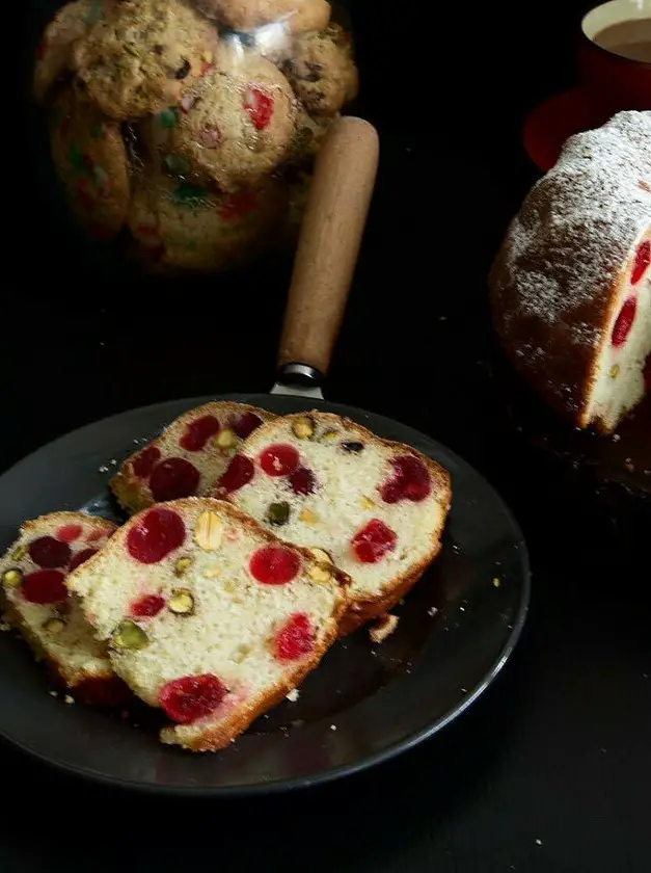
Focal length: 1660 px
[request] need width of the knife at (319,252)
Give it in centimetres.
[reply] Maybe 2.4 cm.
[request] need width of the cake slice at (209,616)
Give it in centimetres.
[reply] Maybe 8.1 cm.
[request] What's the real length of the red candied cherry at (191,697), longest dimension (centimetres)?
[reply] I'd put the red candied cherry at (191,697) at 2.1 cm.
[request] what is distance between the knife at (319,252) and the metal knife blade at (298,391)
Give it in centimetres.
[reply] About 5.6 cm, straight-line.
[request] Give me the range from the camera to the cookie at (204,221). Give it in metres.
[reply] The camera is 0.669 m from the cookie at (204,221).
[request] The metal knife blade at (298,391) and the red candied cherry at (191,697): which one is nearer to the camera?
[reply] The red candied cherry is closest.
